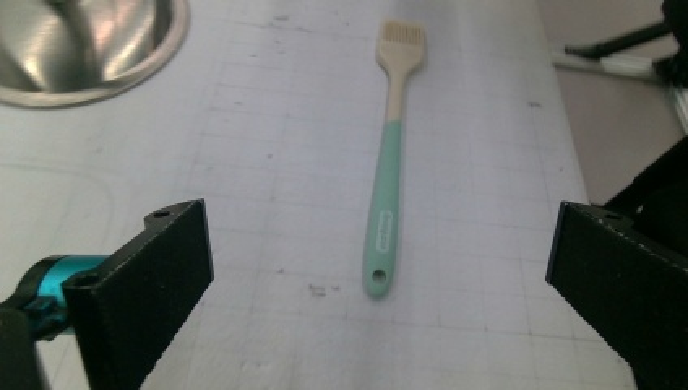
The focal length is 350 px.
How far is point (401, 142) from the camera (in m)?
0.225
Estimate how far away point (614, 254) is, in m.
0.063
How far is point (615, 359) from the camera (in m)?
0.180
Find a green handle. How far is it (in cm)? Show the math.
Location: (383, 215)
Opposite edges: (371, 207), (398, 210)
Size in the image = sqrt((398 - 371)**2 + (210 - 207)**2) = 27 px
Physical size ~ 1.6 cm
Depth = focal length * physical size / size in the image = 350 * 1.6 / 27 = 20.7 cm
